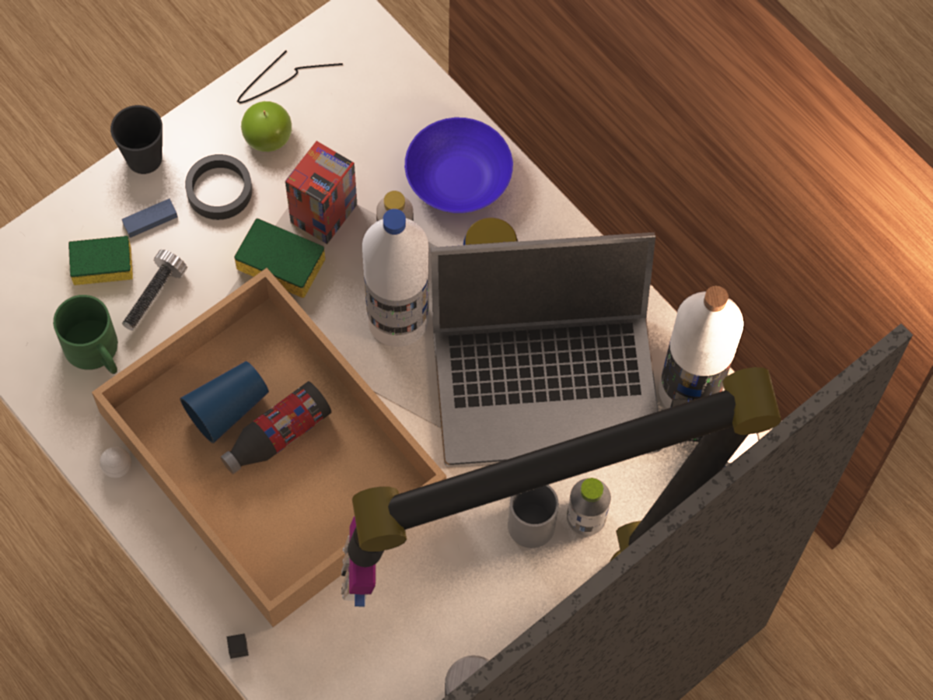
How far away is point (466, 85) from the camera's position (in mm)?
3743

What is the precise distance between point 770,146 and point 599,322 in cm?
34.6

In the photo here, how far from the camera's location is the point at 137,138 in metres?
3.133

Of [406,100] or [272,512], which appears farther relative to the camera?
[406,100]

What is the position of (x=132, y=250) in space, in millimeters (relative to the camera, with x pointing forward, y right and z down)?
(3081, -484, -145)

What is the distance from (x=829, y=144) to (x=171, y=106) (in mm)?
1624

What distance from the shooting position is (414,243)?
9.177ft

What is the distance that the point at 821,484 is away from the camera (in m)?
2.896

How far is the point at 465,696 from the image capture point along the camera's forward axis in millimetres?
2341

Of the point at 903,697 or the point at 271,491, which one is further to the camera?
the point at 903,697

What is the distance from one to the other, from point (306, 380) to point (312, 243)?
20.2 centimetres

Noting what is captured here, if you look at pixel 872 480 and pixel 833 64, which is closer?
pixel 833 64

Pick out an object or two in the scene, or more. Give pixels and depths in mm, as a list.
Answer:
- cup [139, 138]: 3135 mm
- bottle [700, 346]: 2771 mm

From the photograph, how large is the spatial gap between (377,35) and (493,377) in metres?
0.595

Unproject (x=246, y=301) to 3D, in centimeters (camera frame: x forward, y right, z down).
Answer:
(300.1, -31.1, -6.9)

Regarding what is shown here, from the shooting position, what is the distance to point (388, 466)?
2947 mm

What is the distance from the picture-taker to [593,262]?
2.918 metres

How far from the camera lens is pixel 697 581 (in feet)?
9.178
